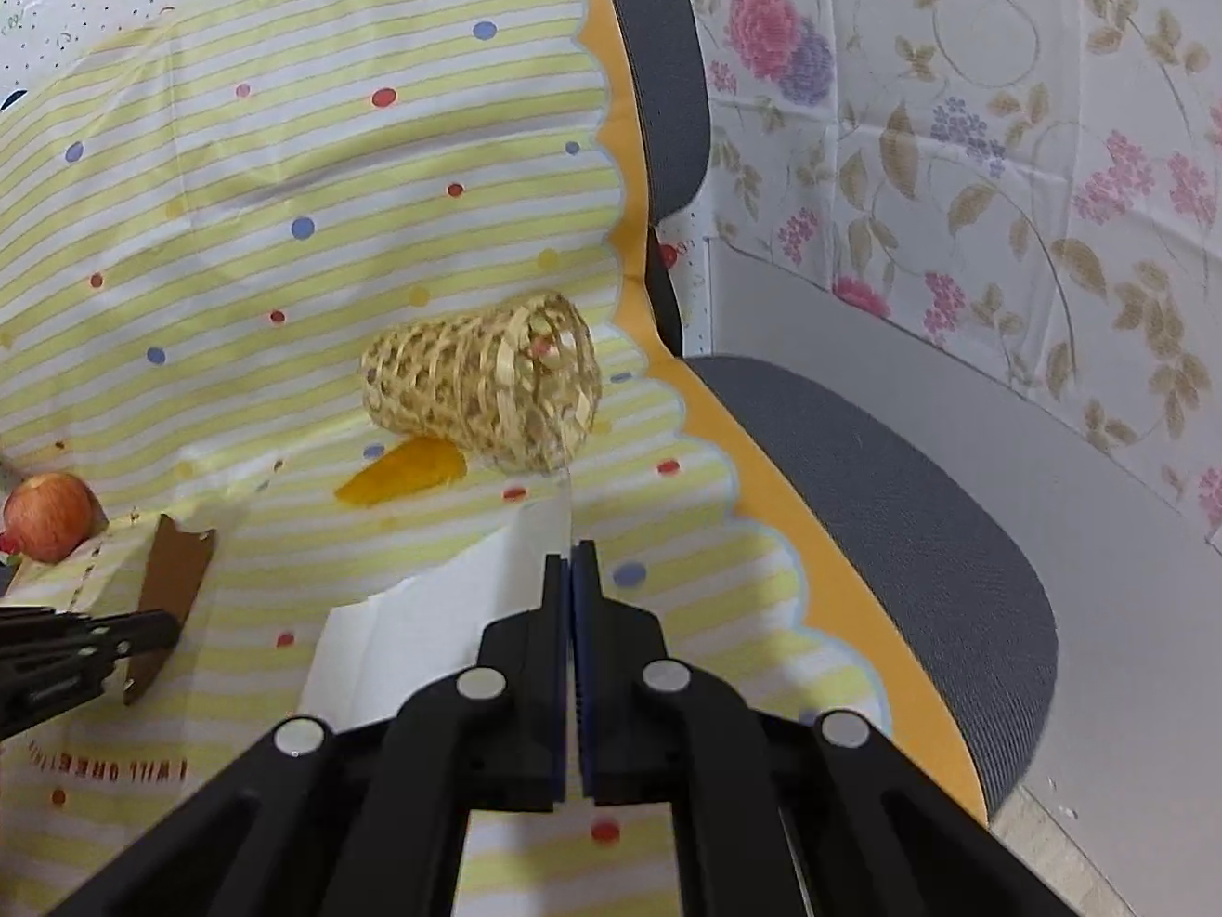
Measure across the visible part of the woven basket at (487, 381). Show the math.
True size ~ 14.6 cm
Edge pixels: (375, 423), (600, 368)
Apparent size = sqrt((600 - 375)**2 + (423 - 368)**2) = 232 px
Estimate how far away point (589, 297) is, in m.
0.411
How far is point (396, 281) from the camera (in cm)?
35.6
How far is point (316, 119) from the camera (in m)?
0.297
